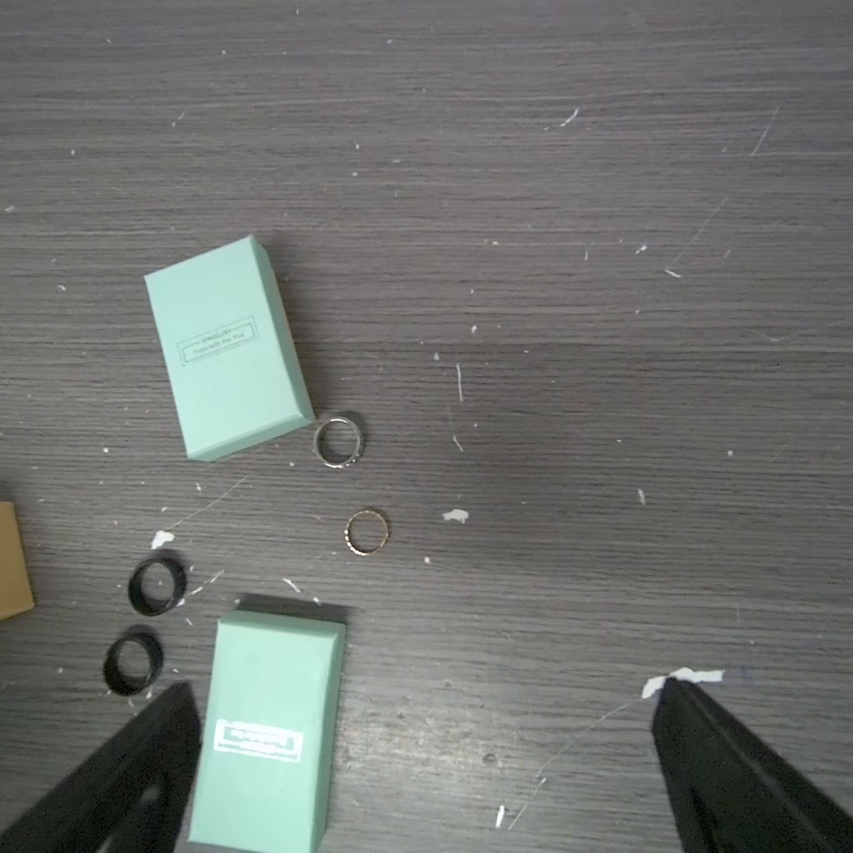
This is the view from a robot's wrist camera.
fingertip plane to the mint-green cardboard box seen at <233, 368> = 12.7 centimetres
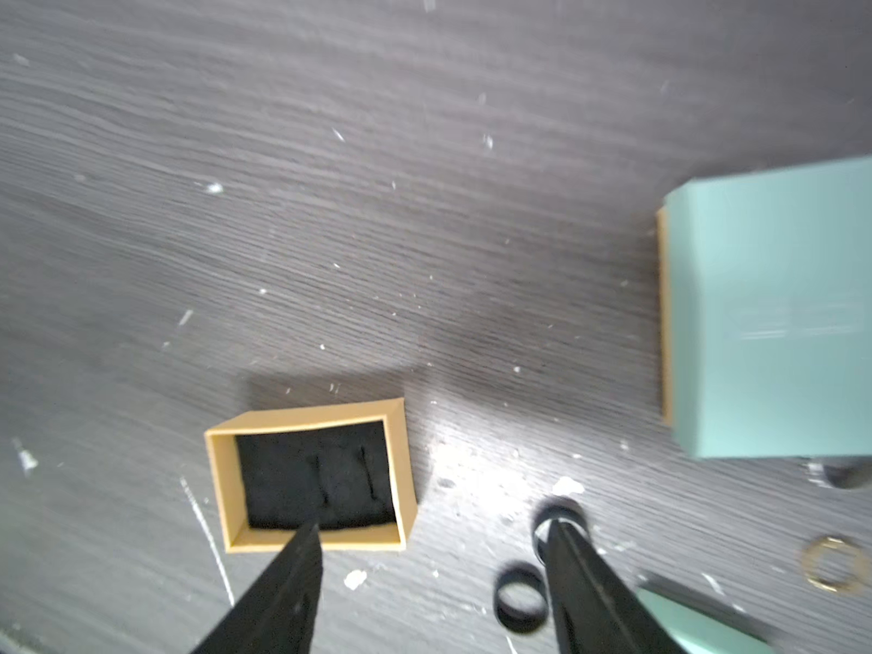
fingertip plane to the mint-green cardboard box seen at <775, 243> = 4.1 centimetres
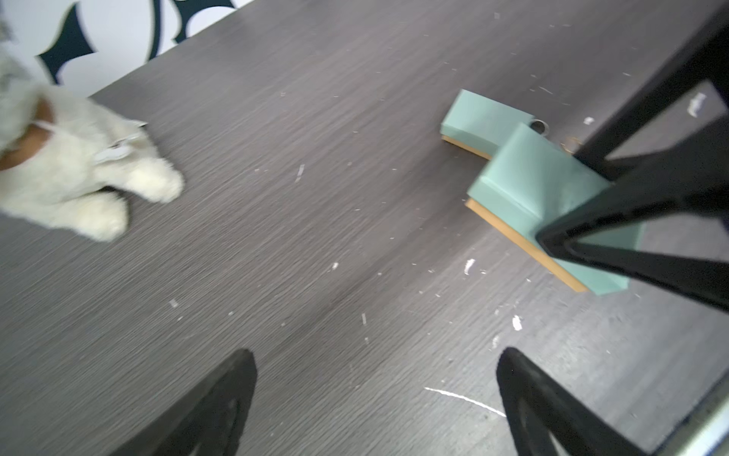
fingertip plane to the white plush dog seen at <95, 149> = 19.4 centimetres
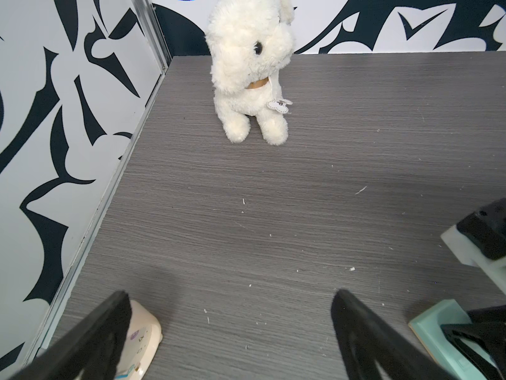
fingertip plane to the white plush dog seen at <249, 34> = 23.3 centimetres
